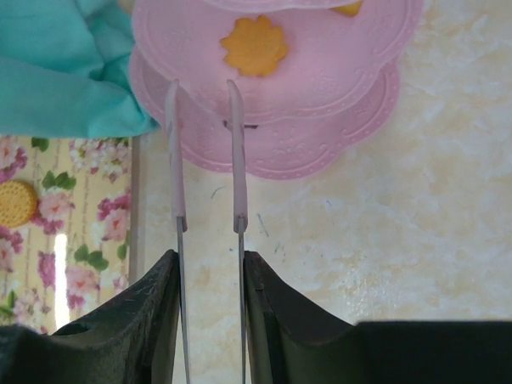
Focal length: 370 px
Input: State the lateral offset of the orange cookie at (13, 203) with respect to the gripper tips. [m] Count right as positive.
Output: -0.209
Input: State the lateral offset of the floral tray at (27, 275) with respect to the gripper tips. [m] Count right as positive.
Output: -0.198
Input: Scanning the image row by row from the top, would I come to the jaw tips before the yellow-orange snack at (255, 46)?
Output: no
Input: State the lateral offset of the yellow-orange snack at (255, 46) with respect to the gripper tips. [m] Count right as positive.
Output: 0.025
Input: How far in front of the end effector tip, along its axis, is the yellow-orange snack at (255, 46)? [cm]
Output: 16.5
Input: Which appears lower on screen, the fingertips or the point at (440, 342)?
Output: the point at (440, 342)
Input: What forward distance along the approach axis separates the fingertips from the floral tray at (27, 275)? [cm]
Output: 10.8
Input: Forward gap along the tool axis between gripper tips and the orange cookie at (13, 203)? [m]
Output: 0.160
